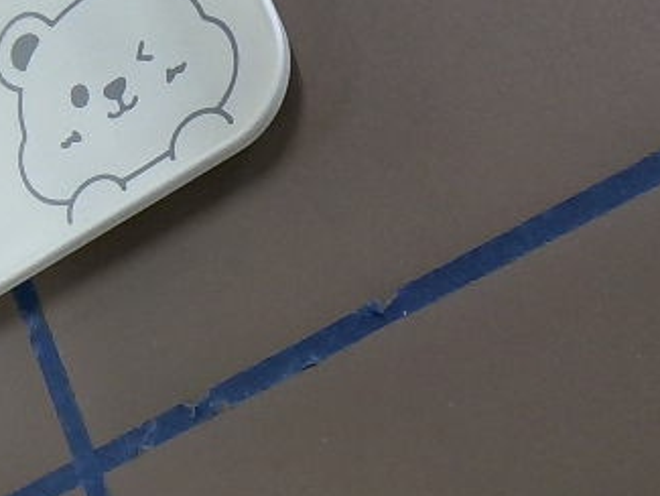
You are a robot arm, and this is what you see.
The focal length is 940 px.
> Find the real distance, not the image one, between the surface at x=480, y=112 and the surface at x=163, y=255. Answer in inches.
~5.1 in
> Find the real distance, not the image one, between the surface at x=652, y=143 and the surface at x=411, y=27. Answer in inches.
~3.7 in
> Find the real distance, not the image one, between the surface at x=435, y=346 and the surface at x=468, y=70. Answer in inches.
~3.7 in
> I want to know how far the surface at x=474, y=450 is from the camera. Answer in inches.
~11.8 in
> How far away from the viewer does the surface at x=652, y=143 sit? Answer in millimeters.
~290 mm
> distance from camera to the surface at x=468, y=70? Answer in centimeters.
~31.9 cm
